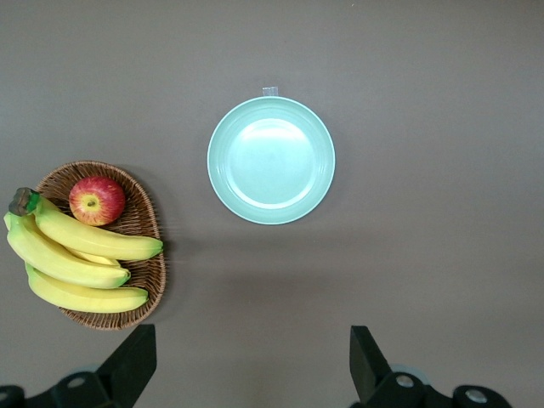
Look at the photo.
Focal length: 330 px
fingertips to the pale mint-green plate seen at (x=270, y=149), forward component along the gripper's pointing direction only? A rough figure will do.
About 15 in.

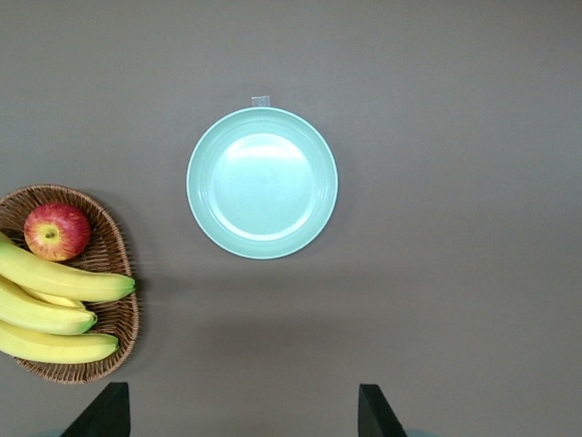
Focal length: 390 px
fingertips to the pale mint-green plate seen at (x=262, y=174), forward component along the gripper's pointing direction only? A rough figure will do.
About 15 in.

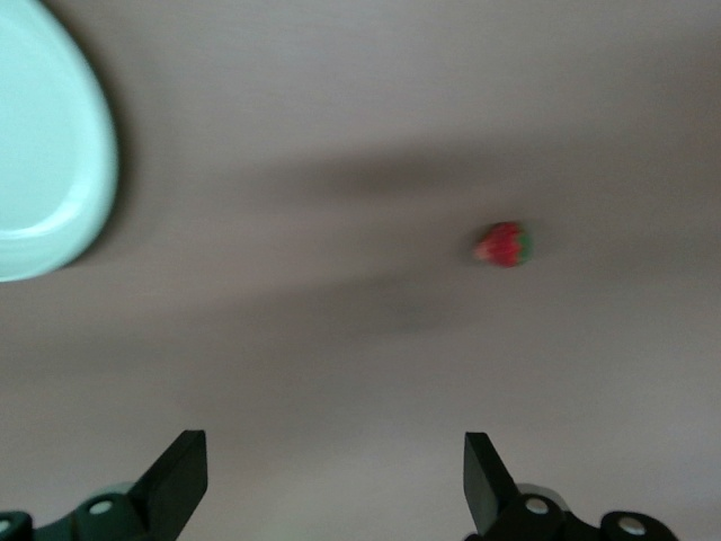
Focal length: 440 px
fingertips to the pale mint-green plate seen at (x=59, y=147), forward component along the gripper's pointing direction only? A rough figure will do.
About 5 in.

